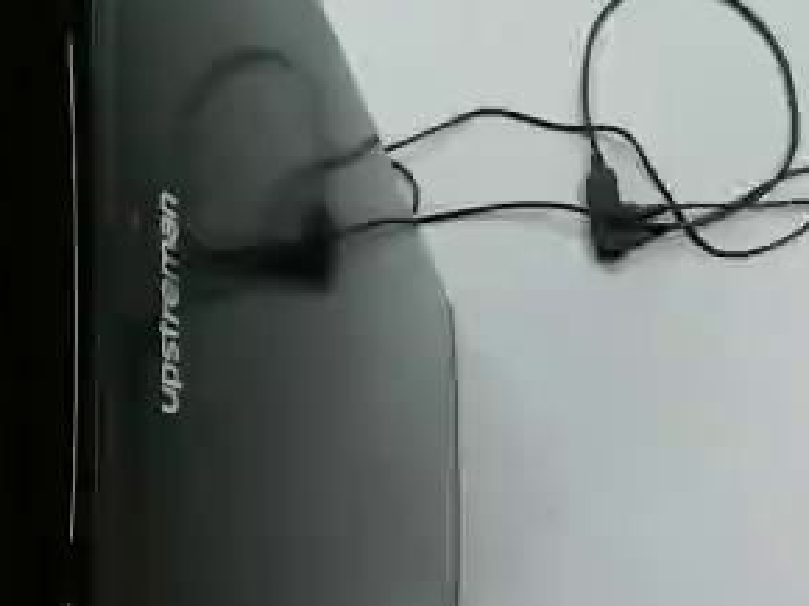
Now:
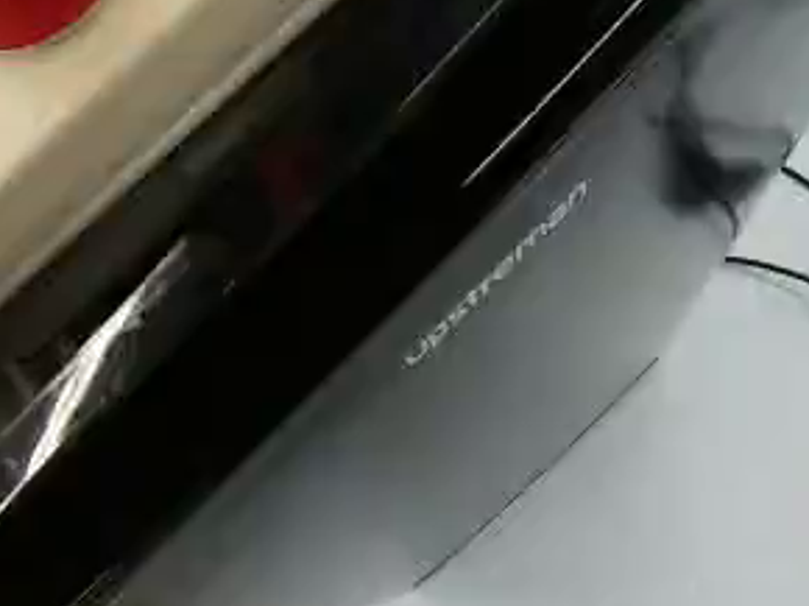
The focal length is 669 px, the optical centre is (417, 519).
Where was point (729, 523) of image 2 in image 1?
[560, 445]
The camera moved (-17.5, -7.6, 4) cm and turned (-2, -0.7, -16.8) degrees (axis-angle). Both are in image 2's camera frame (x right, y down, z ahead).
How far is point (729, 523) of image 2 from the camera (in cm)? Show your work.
Same point in image 1: (560, 445)
Lens distortion: small
With the camera's turn undone = (560, 445) rotated by (2, 0.7, 16.8) degrees = (588, 467)
Shift in x = 588 - 729 = -141 px
Pixels from centre = 588 - 417 = 171 px
Depth = (focal length * move right - pixels from centre * move ahead) / shift = (669 * (-17.5) - 171 * 4) / (-141) = (-11707.5 - 684) / (-141) = -12391.5 / (-141) = 87.9 cm
